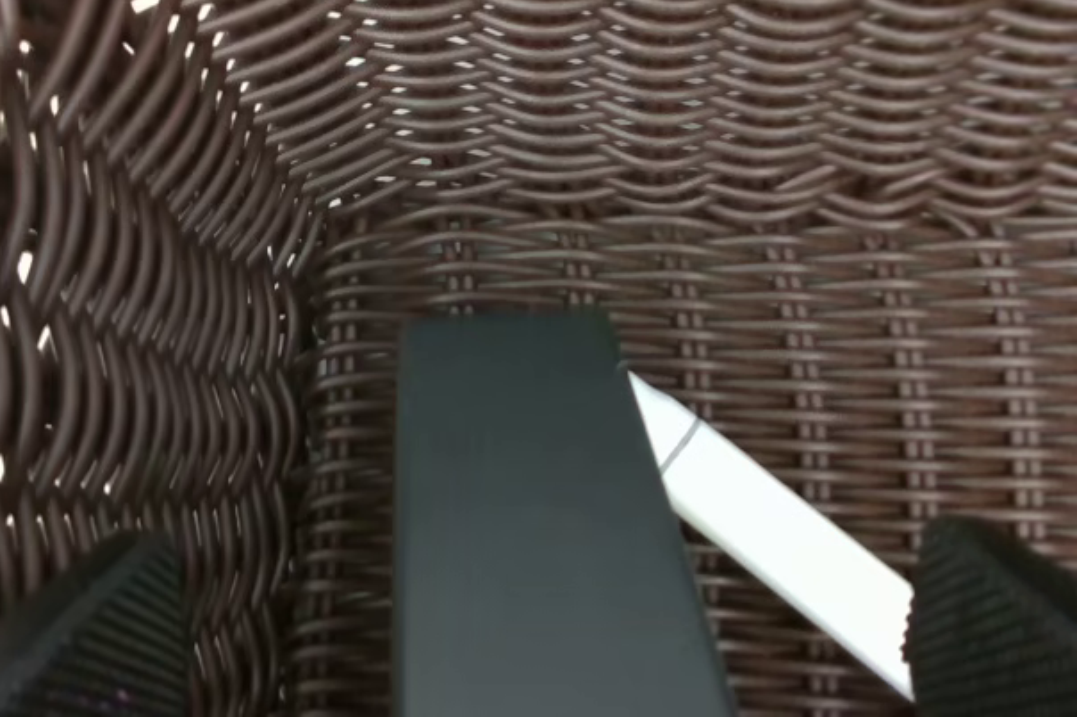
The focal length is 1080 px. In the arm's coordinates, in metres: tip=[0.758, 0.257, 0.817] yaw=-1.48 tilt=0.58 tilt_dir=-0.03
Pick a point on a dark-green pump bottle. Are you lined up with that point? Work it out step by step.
Dark-green pump bottle: pixel (534, 503)
Going straight down, the gripper lands at: (545, 560)
Error right in the picture ≈ 0.000 m
Error up in the picture ≈ 0.006 m
Picture right, in the arm's axes = (cos(yaw), sin(yaw)) = (cos(-1.48), sin(-1.48)) = (0.091, -0.996)
Picture up, in the arm's axes = (-sin(yaw), cos(yaw)) = (0.996, 0.091)
Move = error right · picture right + error up · picture up = 0.000 · (0.091, -0.996) + 0.006 · (0.996, 0.091) = (0.006, 0.001) m
New position = tip + move = (0.758, 0.257) + (0.006, 0.001) = (0.764, 0.258) m
Distance to move = √(0.006² + 0.001²) = 0.006 m
Lined up (within 0.02 m)? 0.006 < 0.02, so yes
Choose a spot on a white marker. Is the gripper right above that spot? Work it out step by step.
White marker: pixel (776, 530)
Going straight down, the gripper lands at: (545, 560)
Error right in the picture ≈ 0.047 m
Error up in the picture ≈ 0.001 m
Picture right, in the arm's axes = (cos(yaw), sin(yaw)) = (cos(-1.48), sin(-1.48)) = (0.091, -0.996)
Picture up, in the arm's axes = (-sin(yaw), cos(yaw)) = (0.996, 0.091)
Move = error right · picture right + error up · picture up = 0.047 · (0.091, -0.996) + 0.001 · (0.996, 0.091) = (0.005, -0.047) m
New position = tip + move = (0.758, 0.257) + (0.005, -0.047) = (0.763, 0.210) m
Distance to move = √(0.005² + (-0.047)²) = 0.047 m
Lined up (within 0.02 m)? 0.047 ≥ 0.02, so no
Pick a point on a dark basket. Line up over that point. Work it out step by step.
Dark basket: pixel (651, 75)
Going straight down, the gripper lands at: (545, 560)
Error right in the picture ≈ 0.025 m
Error up in the picture ≈ 0.078 m
Picture right, in the arm's axes = (cos(yaw), sin(yaw)) = (cos(-1.48), sin(-1.48)) = (0.091, -0.996)
Picture up, in the arm's axes = (-sin(yaw), cos(yaw)) = (0.996, 0.091)
Move = error right · picture right + error up · picture up = 0.025 · (0.091, -0.996) + 0.078 · (0.996, 0.091) = (0.080, -0.018) m
New position = tip + move = (0.758, 0.257) + (0.080, -0.018) = (0.838, 0.239) m
Distance to move = √(0.080² + (-0.018)²) = 0.082 m
Already lined up (within 0.02 m)? 0.082 ≥ 0.02, so no
